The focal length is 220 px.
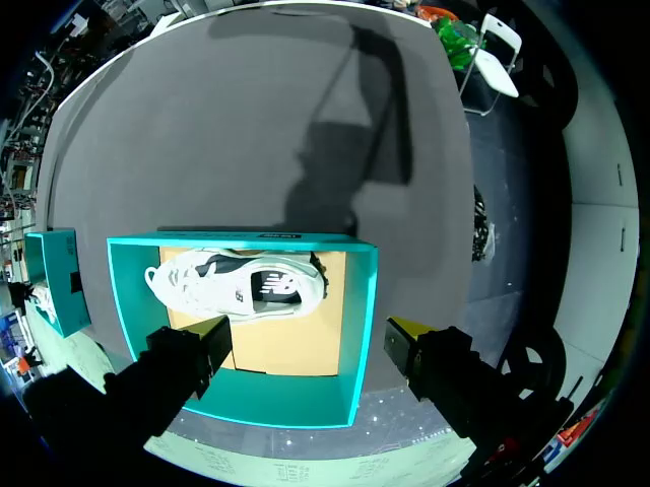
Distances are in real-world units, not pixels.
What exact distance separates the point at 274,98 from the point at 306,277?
0.32m

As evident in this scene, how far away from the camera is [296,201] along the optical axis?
0.35 m

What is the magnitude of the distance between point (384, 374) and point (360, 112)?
540mm

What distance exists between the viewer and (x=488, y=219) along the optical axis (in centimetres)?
113.5

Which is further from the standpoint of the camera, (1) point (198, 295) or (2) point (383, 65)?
(2) point (383, 65)

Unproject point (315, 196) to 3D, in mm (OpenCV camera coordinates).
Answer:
(-2, -75, 349)

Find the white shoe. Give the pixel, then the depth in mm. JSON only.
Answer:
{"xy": [239, 285], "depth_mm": 253}

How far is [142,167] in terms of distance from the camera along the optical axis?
0.33m

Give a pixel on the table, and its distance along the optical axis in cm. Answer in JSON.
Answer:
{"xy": [255, 122], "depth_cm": 33.0}

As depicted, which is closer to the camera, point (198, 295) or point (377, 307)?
point (198, 295)

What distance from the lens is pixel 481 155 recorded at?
109.1 centimetres

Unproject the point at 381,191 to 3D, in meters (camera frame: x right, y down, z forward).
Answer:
(0.112, -0.087, 0.353)

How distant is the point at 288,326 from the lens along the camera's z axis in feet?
1.20

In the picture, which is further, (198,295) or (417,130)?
(417,130)

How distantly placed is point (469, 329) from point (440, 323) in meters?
1.30

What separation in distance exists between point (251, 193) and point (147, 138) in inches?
11.65

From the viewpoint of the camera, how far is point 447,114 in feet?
1.12

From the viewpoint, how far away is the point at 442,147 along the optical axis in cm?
34.9

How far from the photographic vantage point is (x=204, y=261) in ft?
0.95
